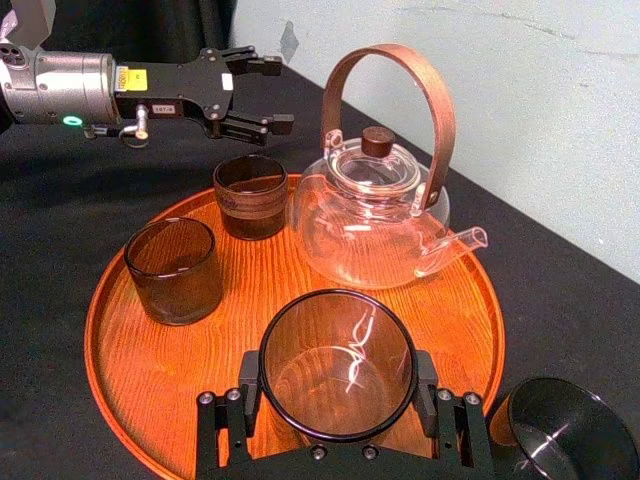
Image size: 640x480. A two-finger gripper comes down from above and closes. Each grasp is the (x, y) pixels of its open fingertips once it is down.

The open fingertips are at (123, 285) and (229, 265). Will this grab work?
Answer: Yes

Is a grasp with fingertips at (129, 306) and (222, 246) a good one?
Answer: Yes

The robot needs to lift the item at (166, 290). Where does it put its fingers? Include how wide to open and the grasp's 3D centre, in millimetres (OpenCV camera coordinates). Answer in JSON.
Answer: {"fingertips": [[119, 288], [231, 258]], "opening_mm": 87, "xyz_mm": [-115, 21, 312]}

